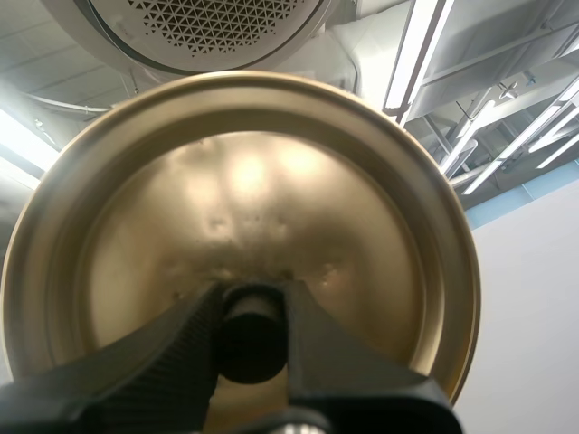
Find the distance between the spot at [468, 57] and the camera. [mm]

2202 mm

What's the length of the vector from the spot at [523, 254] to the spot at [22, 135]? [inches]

66.3 in

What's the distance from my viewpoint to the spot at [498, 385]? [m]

0.504 m

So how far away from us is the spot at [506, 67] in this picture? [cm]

245.5 cm

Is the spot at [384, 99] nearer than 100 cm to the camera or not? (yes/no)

No

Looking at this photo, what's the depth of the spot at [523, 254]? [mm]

550 mm

